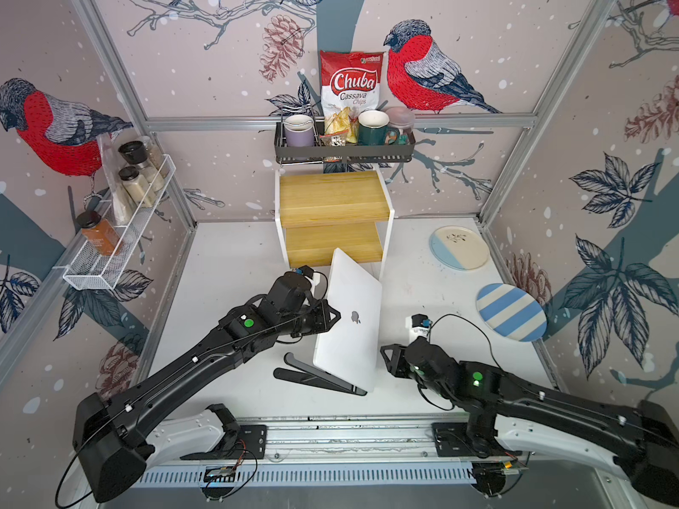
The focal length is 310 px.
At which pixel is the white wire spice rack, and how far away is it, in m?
(107, 252), 0.666 m
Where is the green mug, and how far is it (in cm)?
(373, 126), 81.1 cm
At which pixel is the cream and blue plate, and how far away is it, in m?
(458, 247), 1.141 m
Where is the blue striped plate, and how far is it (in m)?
(506, 310), 0.969 m
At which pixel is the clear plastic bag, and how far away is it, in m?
(109, 144), 0.744 m
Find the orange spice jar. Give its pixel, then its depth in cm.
(99, 232), 66.8 cm
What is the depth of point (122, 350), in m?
0.859
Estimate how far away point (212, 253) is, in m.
1.166
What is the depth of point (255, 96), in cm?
92.3
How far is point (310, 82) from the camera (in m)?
0.901
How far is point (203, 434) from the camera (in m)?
0.585
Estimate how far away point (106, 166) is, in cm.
65.7
